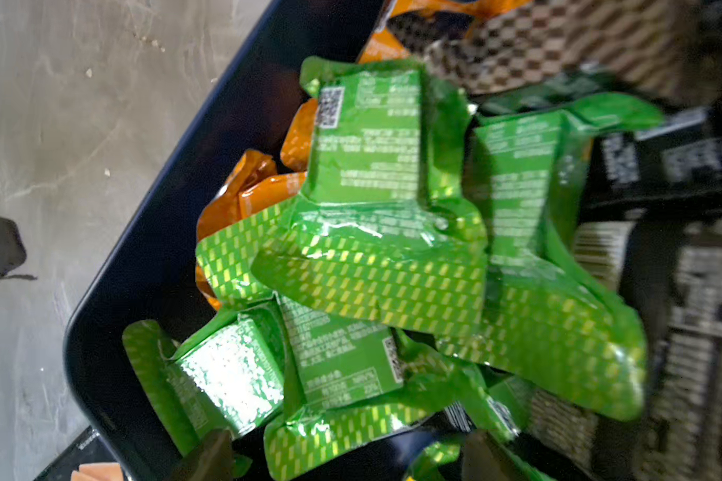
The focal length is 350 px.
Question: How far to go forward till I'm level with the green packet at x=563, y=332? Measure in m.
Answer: 0.007m

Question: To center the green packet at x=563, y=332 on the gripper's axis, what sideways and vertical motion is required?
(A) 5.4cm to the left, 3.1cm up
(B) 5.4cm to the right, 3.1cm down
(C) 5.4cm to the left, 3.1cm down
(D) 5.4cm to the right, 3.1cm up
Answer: D

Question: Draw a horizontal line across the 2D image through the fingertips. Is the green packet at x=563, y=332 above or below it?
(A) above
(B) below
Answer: A

